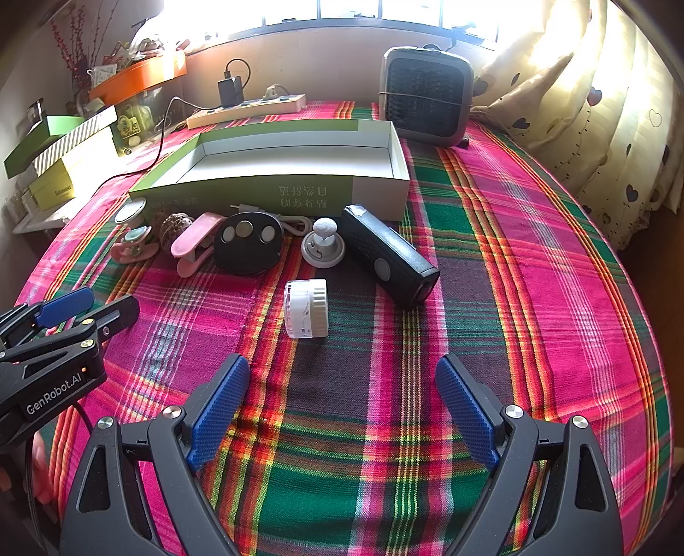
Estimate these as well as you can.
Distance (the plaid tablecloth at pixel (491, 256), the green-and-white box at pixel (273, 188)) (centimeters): 16.1
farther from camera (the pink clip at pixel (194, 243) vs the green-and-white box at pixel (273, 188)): green-and-white box
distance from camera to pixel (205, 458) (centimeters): 6.1
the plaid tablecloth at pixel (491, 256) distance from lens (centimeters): 16.6
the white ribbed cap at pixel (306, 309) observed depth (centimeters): 11.2
